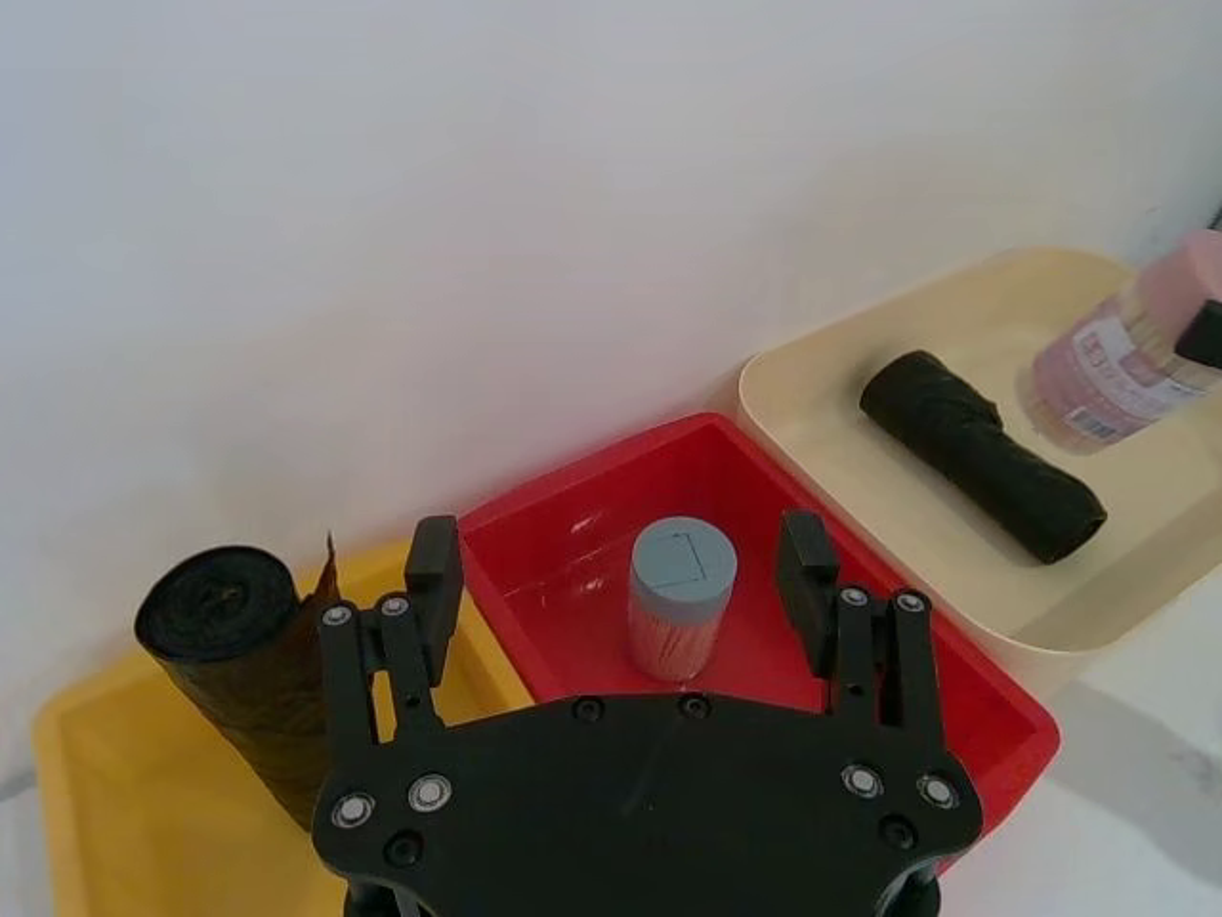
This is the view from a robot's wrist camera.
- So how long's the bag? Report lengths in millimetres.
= 173
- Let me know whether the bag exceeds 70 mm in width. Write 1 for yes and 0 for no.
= 0
